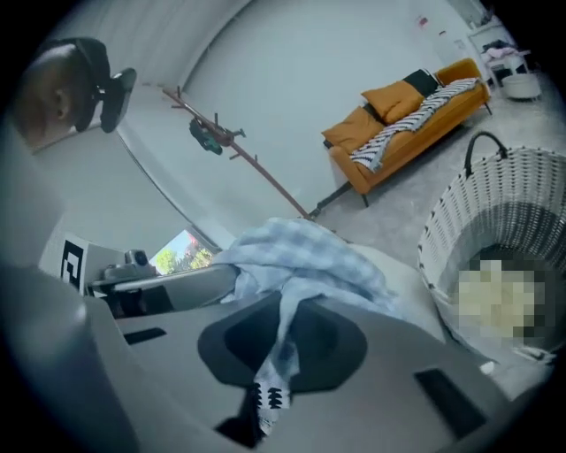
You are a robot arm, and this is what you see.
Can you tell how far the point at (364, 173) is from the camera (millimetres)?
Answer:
822 mm
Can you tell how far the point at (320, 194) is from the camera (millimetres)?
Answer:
1633 mm
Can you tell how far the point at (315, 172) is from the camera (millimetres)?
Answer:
1496 mm
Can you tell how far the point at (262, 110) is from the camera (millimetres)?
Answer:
1210 mm
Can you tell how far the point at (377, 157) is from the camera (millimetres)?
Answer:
723 mm
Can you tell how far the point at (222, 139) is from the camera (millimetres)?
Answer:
632 mm
